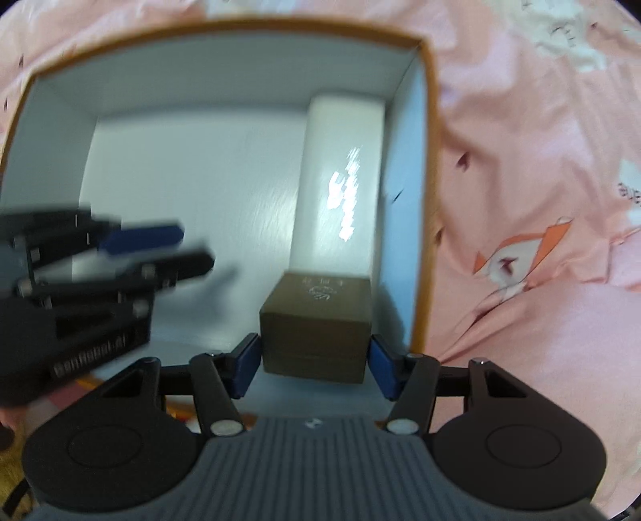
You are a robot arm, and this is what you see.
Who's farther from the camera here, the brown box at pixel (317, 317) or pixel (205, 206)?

pixel (205, 206)

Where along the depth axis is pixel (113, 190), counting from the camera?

That's 19.7 cm.

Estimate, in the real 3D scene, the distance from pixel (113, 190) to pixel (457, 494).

Around 26.6 cm.

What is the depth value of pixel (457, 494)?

Pixel (457, 494) sits about 3.5 cm away.

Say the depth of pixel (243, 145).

That's 19.9 cm.

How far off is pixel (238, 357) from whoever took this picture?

9.6 cm.

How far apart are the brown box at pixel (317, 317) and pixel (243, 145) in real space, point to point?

Straight line: 14.5 cm.

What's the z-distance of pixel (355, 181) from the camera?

18.3 cm, roughly.

